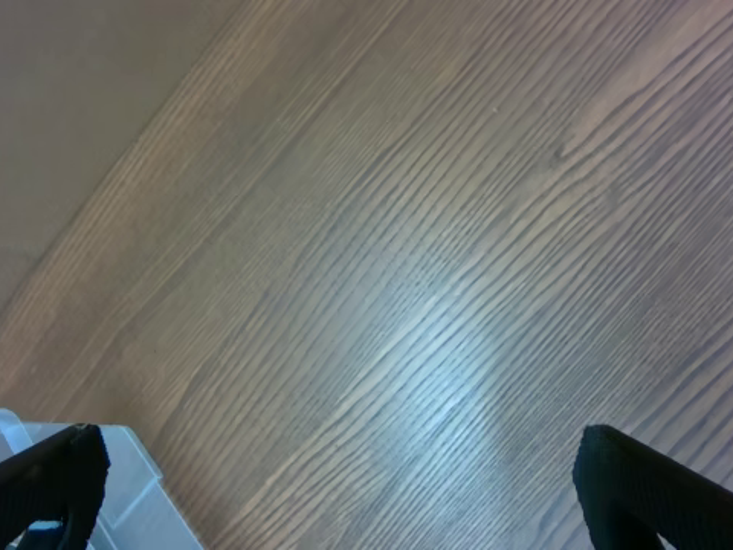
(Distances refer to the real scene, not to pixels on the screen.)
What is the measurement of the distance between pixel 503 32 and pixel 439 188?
149 millimetres

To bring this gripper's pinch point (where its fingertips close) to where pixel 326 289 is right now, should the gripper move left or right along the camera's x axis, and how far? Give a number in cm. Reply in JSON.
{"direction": "left", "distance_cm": 3.0}

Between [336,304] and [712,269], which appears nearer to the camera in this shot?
[712,269]

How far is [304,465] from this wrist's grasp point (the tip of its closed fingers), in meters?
0.350

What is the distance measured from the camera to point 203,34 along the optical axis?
53.3cm

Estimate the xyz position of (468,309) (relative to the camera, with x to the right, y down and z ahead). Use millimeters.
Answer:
(80, 27, 401)

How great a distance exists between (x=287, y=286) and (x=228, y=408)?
0.125 m

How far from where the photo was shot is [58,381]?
515mm

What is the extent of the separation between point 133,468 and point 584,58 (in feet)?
1.757

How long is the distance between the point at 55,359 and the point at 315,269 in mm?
321

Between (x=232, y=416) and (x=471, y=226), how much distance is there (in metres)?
0.270

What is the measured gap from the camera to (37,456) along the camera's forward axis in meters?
0.075

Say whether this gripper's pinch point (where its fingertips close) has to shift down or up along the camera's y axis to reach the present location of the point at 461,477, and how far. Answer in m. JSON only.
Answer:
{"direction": "down", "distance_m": 0.119}

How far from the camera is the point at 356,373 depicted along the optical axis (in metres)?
0.419

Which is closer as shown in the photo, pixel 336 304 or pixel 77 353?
pixel 336 304

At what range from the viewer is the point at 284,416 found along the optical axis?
0.431 metres

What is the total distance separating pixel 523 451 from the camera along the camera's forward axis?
37.1 centimetres

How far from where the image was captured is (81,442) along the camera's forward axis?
0.087 metres

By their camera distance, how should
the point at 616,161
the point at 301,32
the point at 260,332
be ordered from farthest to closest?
the point at 301,32, the point at 260,332, the point at 616,161

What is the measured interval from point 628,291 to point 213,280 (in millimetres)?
357

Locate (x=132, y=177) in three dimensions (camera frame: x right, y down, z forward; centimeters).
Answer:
(-26.3, -10.9, 53.7)

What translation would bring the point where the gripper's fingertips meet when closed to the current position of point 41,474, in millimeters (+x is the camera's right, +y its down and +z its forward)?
(-45, -3, -20)

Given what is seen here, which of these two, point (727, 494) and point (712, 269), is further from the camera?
point (712, 269)

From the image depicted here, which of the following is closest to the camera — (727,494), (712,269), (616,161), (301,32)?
(727,494)

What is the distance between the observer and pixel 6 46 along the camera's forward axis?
1.340 feet

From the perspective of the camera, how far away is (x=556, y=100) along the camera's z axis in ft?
1.352

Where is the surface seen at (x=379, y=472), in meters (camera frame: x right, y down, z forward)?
(0.010, 0.159, 0.398)
